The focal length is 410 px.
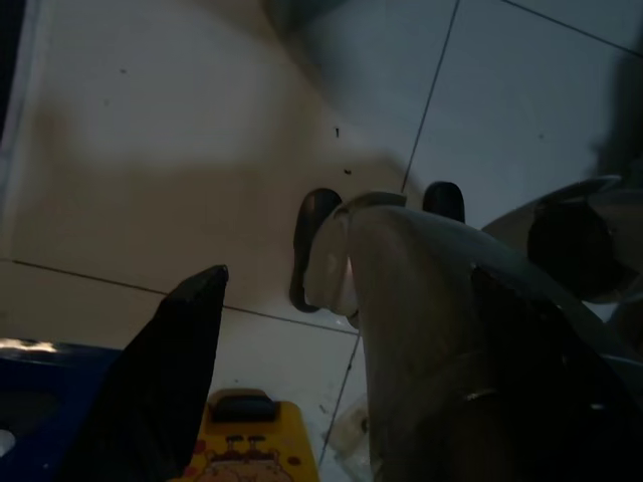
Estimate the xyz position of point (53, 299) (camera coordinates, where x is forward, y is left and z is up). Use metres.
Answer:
(0.573, 0.386, -0.086)

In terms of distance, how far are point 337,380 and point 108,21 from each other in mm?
613

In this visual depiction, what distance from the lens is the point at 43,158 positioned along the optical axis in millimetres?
543

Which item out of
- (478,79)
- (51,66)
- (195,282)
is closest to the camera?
(195,282)

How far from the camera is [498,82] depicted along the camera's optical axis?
2.079 ft

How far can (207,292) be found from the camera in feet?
0.313

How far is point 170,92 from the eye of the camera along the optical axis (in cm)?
55.9

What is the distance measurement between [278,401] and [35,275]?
40.1 centimetres

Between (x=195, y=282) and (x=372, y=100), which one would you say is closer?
(x=195, y=282)

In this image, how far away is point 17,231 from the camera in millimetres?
552

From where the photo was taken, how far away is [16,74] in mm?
517

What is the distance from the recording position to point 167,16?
54.6cm

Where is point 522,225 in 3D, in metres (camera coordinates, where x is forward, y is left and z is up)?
(0.360, -0.174, 0.012)

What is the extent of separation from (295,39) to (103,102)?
0.905 feet

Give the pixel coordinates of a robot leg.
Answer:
(422, 330)

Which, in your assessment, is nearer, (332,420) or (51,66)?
(51,66)

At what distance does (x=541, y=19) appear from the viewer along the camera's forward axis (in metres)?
0.628

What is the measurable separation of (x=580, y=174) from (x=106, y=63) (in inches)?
29.01
